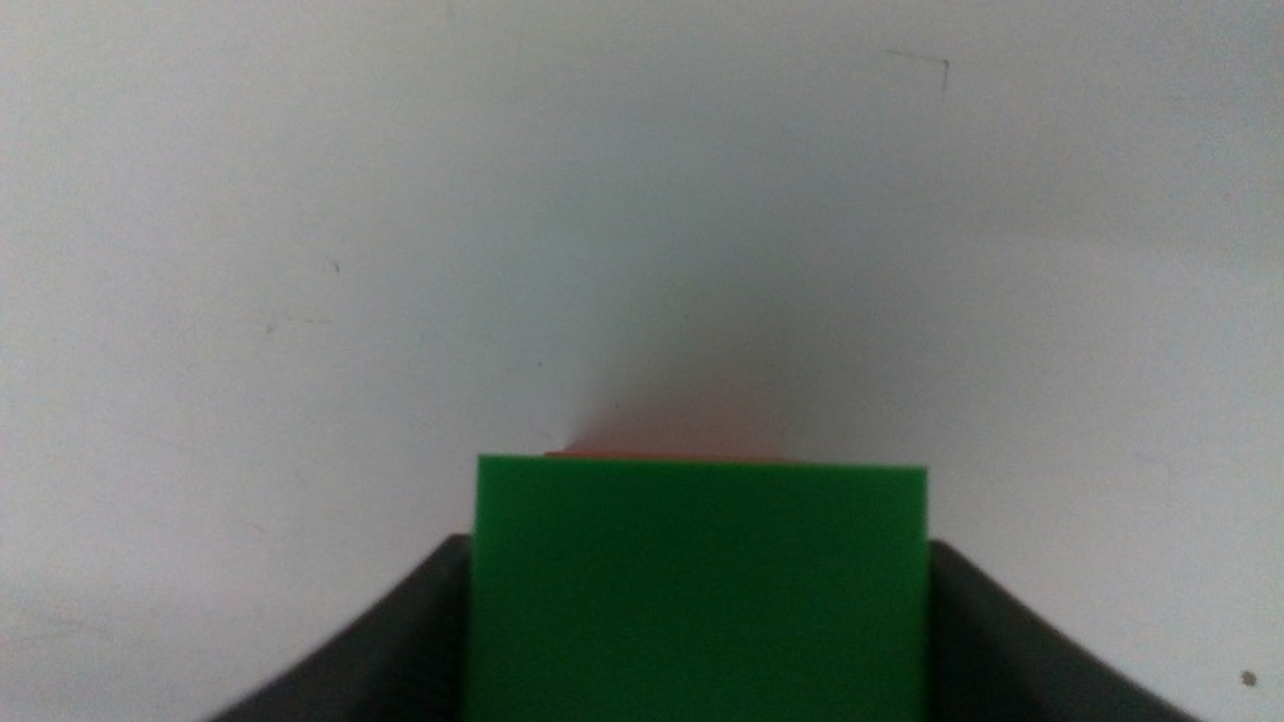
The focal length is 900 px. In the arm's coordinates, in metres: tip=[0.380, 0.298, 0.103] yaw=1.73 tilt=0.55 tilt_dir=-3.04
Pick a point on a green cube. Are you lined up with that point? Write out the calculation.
Green cube: pixel (701, 582)
Spot straight below the gripper: (684, 610)
Gap right in the image ≈ 0.001 m
Gap up in the image ≈ 0.004 m
Image right, in the arm's axes = (cos(yaw), sin(yaw)) = (cos(1.73), sin(1.73)) = (-0.159, 0.987)
Image up, in the arm's axes = (-sin(yaw), cos(yaw)) = (-0.987, -0.159)
Move = gap right × image right + gap up × image up = 0.001 × (-0.159, 0.987) + 0.004 × (-0.987, -0.159) = (-0.004, 0.000) m
New position = tip + move = (0.380, 0.298) + (-0.004, 0.000) = (0.376, 0.298) m
Distance to move = √((-0.004)² + 0.000²) = 0.004 m
Lined up (within 0.02 m)? 0.004 < 0.02, so yes
